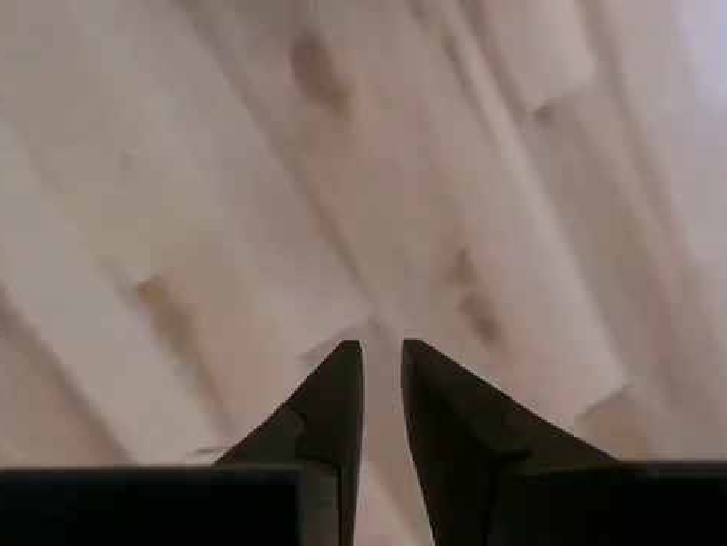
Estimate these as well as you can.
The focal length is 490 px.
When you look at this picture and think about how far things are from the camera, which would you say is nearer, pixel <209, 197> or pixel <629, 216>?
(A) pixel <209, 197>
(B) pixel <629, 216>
A
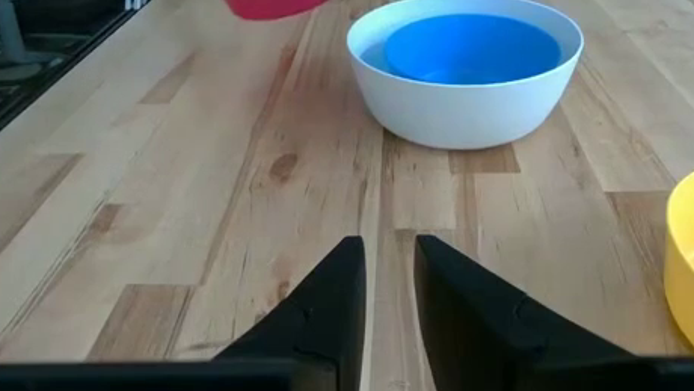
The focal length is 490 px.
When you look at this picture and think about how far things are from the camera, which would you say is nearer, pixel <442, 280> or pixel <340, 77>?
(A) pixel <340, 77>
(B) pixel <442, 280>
B
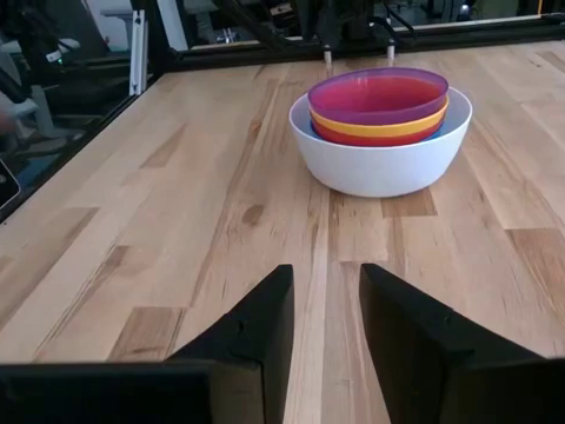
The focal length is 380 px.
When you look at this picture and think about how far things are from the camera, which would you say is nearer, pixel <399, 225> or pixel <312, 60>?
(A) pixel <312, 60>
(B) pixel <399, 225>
B
